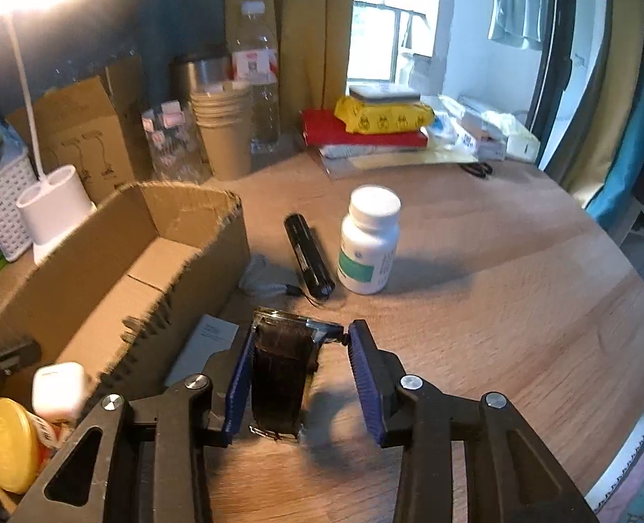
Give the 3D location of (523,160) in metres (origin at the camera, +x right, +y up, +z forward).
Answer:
(0.392, 0.187, 0.435)

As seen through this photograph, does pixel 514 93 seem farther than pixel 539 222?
Yes

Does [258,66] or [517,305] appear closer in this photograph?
[517,305]

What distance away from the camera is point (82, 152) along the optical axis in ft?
0.80

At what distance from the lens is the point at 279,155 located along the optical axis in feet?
1.29

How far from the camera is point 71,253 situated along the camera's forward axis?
169 millimetres

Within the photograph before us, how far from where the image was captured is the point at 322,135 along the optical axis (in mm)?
363

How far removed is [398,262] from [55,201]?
1.239ft

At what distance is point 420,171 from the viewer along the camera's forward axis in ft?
1.22

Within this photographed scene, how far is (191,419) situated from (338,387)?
0.13m

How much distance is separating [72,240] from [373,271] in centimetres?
24.2

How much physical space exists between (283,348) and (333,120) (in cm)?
37.8

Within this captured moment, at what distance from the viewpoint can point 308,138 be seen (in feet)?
1.20

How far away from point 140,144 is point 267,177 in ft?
0.60

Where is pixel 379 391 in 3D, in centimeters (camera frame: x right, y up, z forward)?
(1.7, -3.8, 7.8)

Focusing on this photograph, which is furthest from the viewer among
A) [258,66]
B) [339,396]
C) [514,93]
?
[514,93]

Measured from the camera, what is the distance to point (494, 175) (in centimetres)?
38.7

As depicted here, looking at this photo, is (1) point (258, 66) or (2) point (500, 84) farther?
(2) point (500, 84)

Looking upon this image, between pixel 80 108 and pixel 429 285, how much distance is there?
402 millimetres

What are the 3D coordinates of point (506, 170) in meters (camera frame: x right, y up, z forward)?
(0.314, 0.148, 0.401)

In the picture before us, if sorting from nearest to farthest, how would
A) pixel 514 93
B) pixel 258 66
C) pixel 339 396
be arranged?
pixel 339 396 → pixel 258 66 → pixel 514 93

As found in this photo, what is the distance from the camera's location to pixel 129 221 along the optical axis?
224mm

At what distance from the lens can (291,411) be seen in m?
0.11
